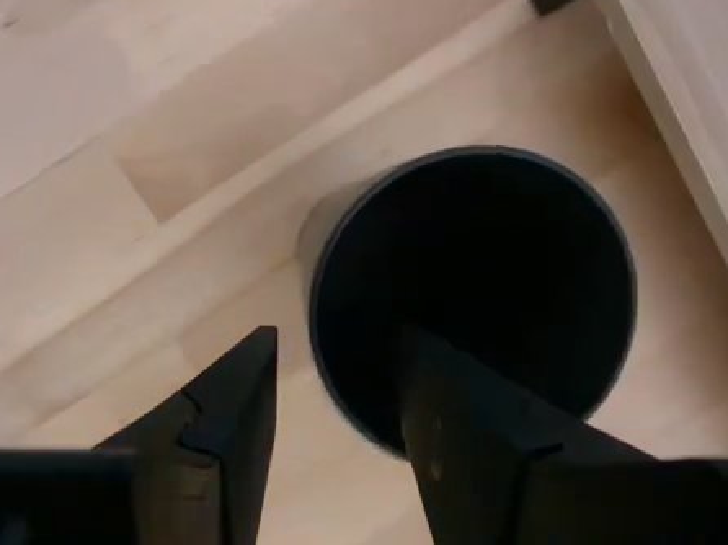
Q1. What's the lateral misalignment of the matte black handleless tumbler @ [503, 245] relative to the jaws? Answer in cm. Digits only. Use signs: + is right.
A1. 5.4

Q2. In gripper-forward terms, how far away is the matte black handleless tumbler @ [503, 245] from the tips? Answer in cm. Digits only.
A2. 5.7

